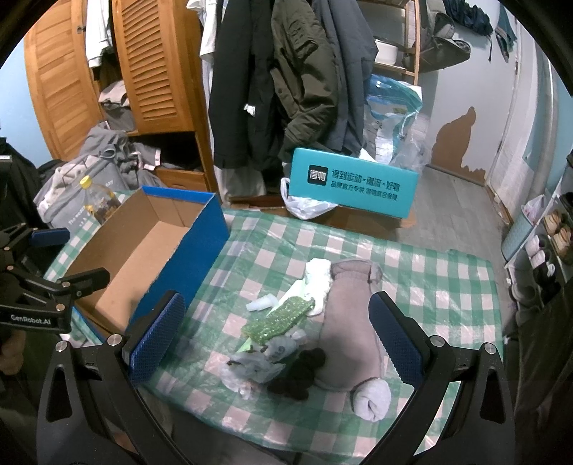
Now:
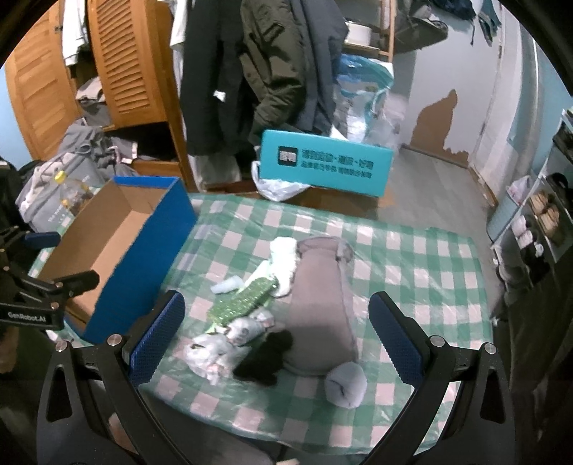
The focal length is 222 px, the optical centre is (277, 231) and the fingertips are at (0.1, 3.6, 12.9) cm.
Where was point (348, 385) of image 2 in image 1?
[374, 399]
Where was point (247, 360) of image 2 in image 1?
[281, 376]
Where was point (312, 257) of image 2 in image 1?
[346, 279]
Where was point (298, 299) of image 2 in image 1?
[331, 319]
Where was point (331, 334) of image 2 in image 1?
[360, 352]
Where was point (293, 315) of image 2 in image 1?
[325, 334]
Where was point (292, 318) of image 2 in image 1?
[324, 337]
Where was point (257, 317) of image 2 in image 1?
[292, 335]
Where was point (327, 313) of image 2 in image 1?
[357, 332]
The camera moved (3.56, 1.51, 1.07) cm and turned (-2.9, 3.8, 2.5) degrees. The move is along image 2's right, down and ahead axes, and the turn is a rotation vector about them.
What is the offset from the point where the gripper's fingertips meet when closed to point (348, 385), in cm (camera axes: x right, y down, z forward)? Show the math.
Match in image 1: (374, 399)
Lens distortion: too large to triangulate
Depth by eye ≈ 20.5 cm
Right of the camera ≈ 8.4 cm
Down from the camera ≈ 18.3 cm
From the fingertips = (right, down, depth) - fingertips = (8.4, 18.3, 20.5) - (0.1, 3.6, 12.9) = (8.3, 14.7, 7.6) cm
If I closed now, would that point be between the fingertips? no
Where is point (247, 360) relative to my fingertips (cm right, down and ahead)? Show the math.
Match in image 1: (281, 376)
Lens distortion: too large to triangulate
Depth by eye ≈ 24.8 cm
Right of the camera ≈ -3.8 cm
Down from the camera ≈ 16.6 cm
From the fingertips = (right, down, depth) - fingertips = (-3.8, 16.6, 24.8) - (0.1, 3.6, 12.9) = (-3.9, 13.0, 11.9) cm
If I closed now, would that point be between the fingertips? no
